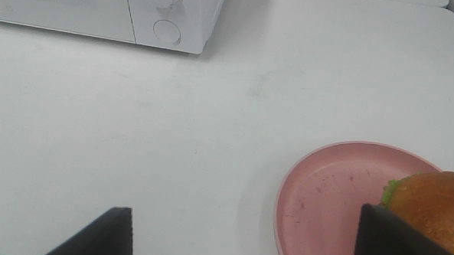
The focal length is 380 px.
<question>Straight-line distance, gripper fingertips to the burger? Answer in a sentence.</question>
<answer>Distance from the claw tips to the burger is estimated at 22.0 cm.</answer>
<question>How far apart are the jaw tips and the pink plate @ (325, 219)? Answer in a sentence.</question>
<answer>The separation between the fingertips and the pink plate measures 28.4 cm.</answer>
